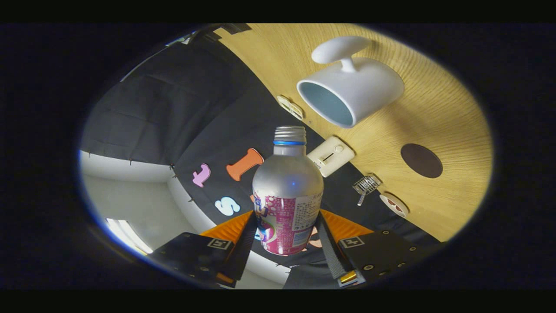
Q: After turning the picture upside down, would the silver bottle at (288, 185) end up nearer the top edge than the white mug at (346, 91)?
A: yes
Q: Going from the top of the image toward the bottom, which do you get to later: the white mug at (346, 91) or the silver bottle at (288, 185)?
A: the silver bottle
